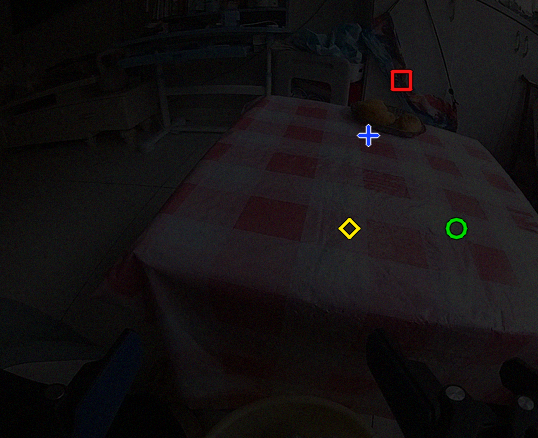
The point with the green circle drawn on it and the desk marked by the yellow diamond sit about 12.9 centimeters from each other.
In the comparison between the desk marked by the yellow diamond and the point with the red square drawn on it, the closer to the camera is the desk marked by the yellow diamond.
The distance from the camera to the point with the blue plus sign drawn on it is 44.4 centimeters.
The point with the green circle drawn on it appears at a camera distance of 26.3 centimeters.
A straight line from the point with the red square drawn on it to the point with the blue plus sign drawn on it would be 90.2 centimeters long.
